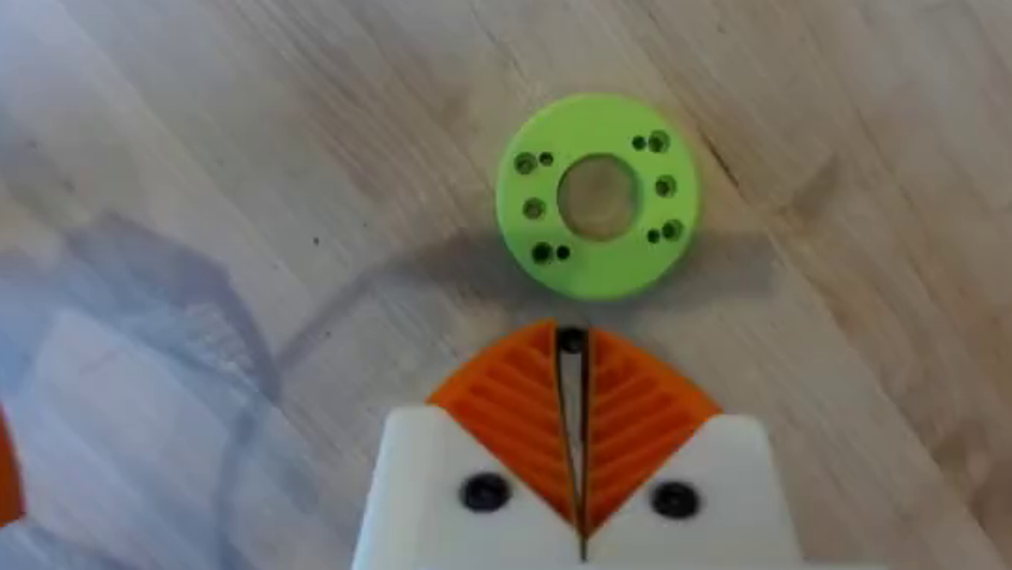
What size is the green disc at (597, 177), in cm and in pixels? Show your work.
Actual span ~ 8.6 cm
Endpoints: (597, 94), (597, 299)
Span in pixels = 299 - 94 = 205 px
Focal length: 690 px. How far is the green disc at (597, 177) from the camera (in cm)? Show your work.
Distance = focal length * actual span / span in pixels = 690 * 8.6 / 205 = 28.9 cm
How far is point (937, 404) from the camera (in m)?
0.343
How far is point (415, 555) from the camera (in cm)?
12.1
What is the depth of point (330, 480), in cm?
31.1
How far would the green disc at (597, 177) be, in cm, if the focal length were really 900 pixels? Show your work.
Distance = focal length * actual span / span in pixels = 900 * 8.6 / 205 = 37.8 cm
